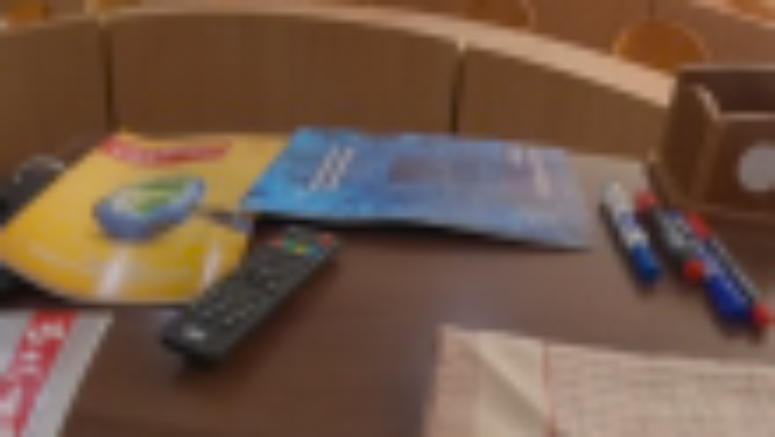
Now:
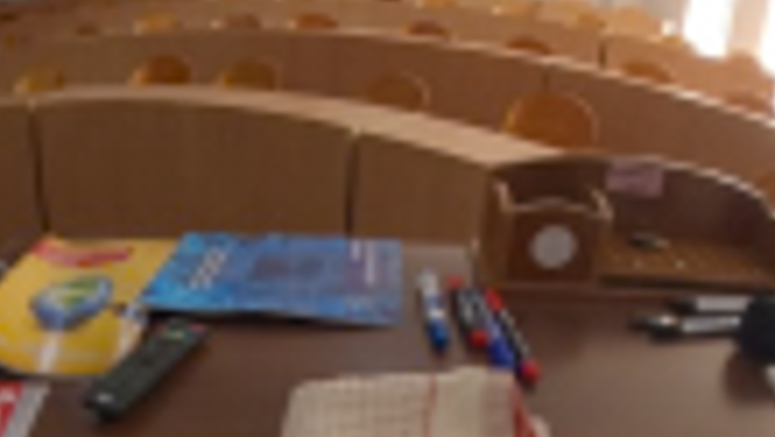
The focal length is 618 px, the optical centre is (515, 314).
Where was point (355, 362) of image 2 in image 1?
[544, 293]
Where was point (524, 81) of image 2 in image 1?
[630, 8]
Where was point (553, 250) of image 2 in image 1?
[760, 172]
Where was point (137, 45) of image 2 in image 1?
out of view
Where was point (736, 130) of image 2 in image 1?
out of view
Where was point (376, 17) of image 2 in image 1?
out of view
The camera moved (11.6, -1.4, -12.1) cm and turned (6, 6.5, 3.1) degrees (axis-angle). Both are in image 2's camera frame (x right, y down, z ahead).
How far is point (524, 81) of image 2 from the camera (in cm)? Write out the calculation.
Same point in image 1: (630, 8)
Lens distortion: too large to triangulate
Depth by eye ~ 289.5 cm
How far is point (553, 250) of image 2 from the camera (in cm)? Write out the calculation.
Same point in image 1: (760, 172)
Lens distortion: too large to triangulate
Depth by eye ~ 68.6 cm
